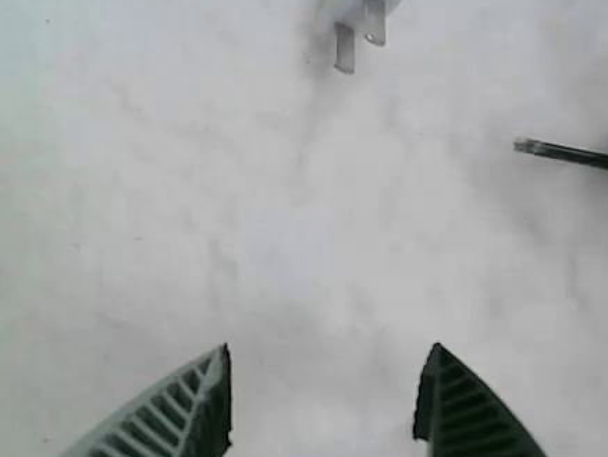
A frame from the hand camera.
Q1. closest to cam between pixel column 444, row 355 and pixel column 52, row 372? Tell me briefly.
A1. Pixel column 444, row 355, I think.

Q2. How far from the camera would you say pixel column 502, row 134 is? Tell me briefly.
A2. It's roughly 17.1 cm from the lens.

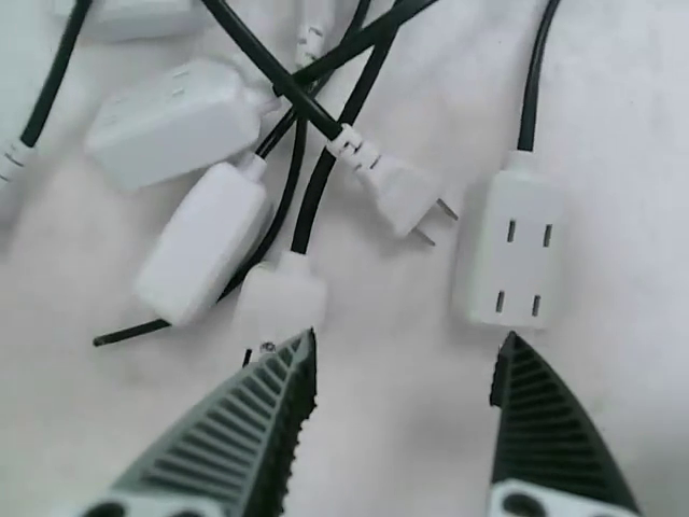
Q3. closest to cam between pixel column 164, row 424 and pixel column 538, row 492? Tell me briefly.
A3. Pixel column 538, row 492, I think.

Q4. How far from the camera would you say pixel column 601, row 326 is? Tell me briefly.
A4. It's roughly 17.5 cm from the lens.

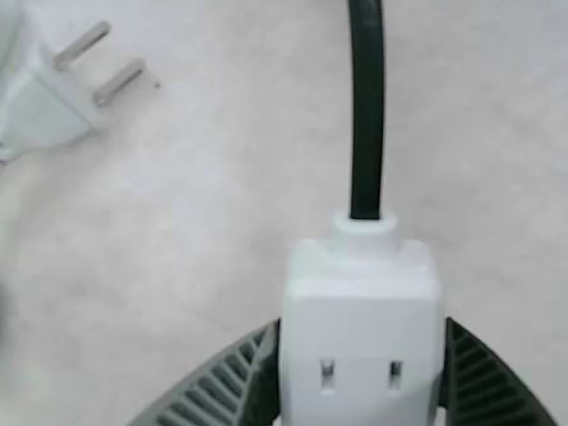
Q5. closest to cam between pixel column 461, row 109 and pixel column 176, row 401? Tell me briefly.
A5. Pixel column 176, row 401, I think.

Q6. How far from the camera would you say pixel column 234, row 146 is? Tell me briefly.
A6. It's roughly 15.7 cm from the lens.

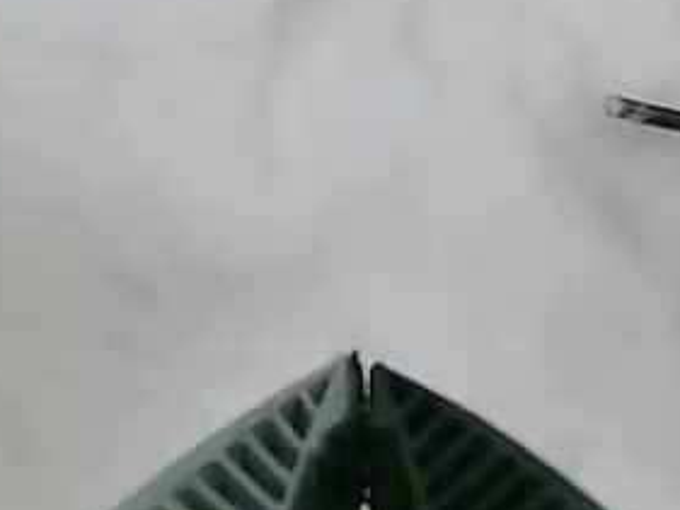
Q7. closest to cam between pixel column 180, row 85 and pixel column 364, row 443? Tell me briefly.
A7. Pixel column 364, row 443, I think.

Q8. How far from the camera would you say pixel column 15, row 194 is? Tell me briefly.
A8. It's roughly 18.4 cm from the lens.

